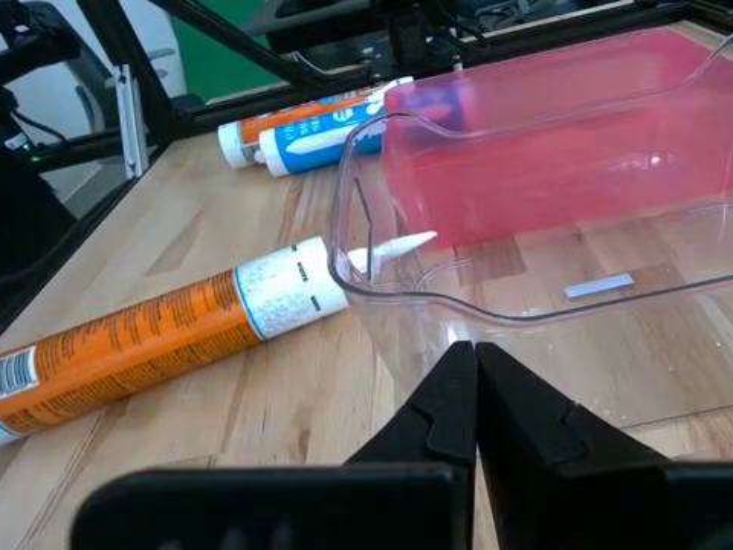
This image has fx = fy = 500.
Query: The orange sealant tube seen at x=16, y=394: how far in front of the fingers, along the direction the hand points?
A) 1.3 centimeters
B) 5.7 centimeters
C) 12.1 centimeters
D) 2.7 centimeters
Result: C) 12.1 centimeters
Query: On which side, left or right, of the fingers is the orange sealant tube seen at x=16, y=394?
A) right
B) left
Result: B) left
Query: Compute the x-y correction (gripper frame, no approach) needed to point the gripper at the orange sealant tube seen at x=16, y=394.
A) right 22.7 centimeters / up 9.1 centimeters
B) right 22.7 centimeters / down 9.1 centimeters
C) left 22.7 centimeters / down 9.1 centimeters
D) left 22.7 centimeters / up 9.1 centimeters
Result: C) left 22.7 centimeters / down 9.1 centimeters
